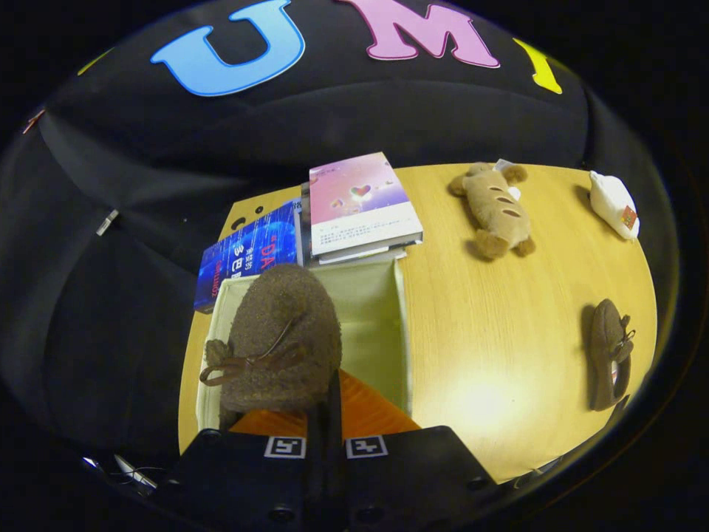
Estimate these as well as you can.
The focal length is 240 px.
Of the two, point [333, 138] and the open cream storage box at [380, 318], the one nearest the camera is the open cream storage box at [380, 318].
Depth comparison of point [289, 129] and the bread-shaped plush toy at [497, 208]: the farther is point [289, 129].
The straight-line distance between the open cream storage box at [380, 318] and point [257, 174] is 589 millimetres.
Along the camera's viewing axis, point [257, 174] is 630 millimetres out.
Looking at point [348, 431] and the wooden table at [484, 325], what sits nearer the lens is point [348, 431].
Point [300, 424] sits 78 millimetres from the camera.
From the viewpoint of this photo, point [434, 258] is 405 millimetres away.
In camera coordinates, point [430, 404] has a depth of 283 millimetres.
